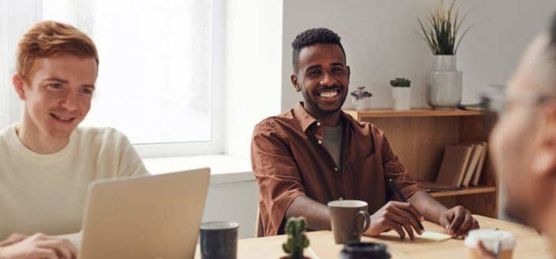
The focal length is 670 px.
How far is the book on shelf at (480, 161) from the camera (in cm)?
360.9
